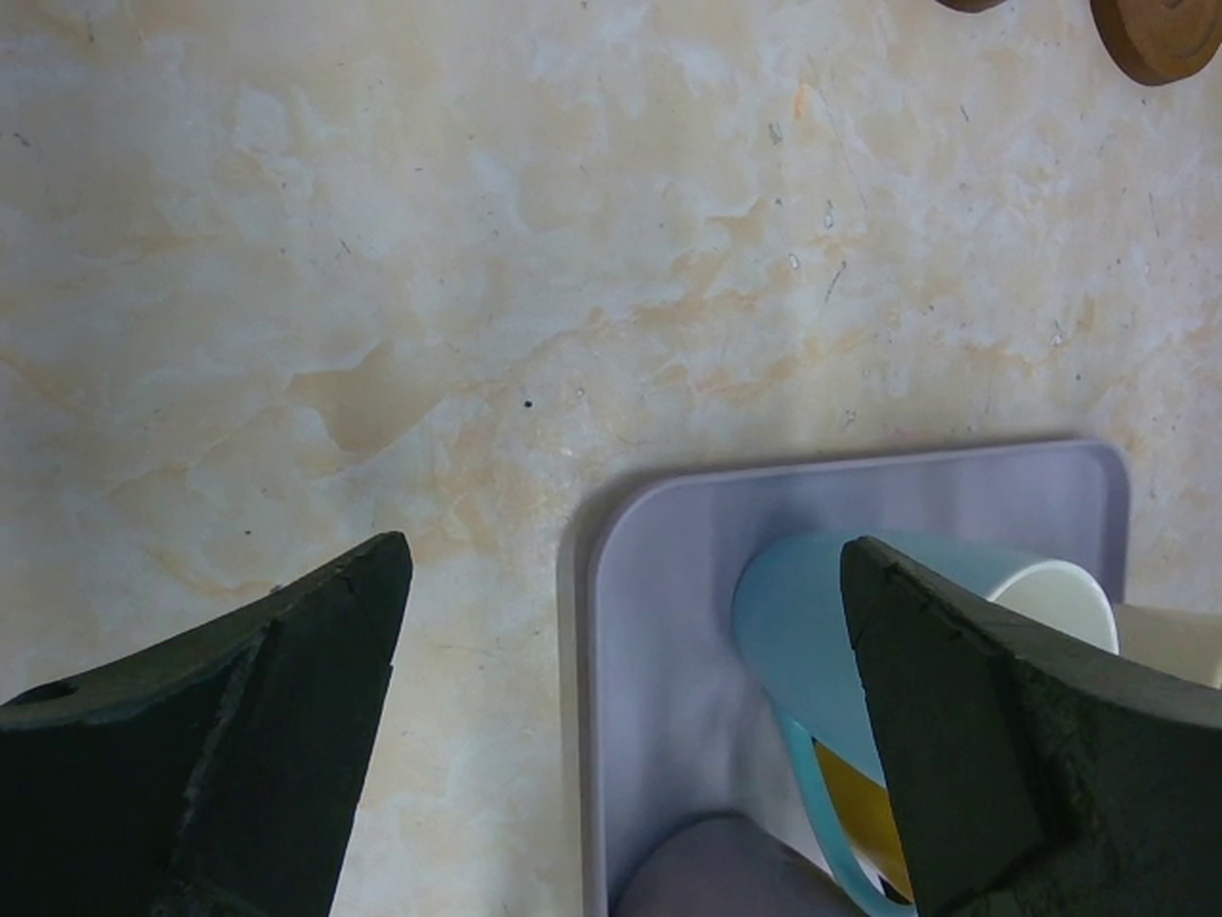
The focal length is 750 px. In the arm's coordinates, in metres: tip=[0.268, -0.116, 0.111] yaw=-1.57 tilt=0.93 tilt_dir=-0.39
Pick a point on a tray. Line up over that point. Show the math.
Tray: pixel (680, 744)
Spot straight below the gripper: (489, 509)
Offset right in the picture ≈ 0.073 m
Offset up in the picture ≈ -0.093 m
Picture right, in the arm's axes = (cos(yaw), sin(yaw)) = (cos(-1.57), sin(-1.57)) = (0.001, -1.000)
Picture up, in the arm's axes = (-sin(yaw), cos(yaw)) = (1.000, 0.001)
Move = offset right × picture right + offset up × picture up = 0.073 × (0.001, -1.000) + (-0.093) × (1.000, 0.001) = (-0.093, -0.073) m
Target = tip + move = (0.268, -0.116) + (-0.093, -0.073) = (0.175, -0.189) m
Length of the move = √((-0.093)² + (-0.073)²) = 0.118 m
Already lined up (within 0.02 m)? 0.118 ≥ 0.02, so no
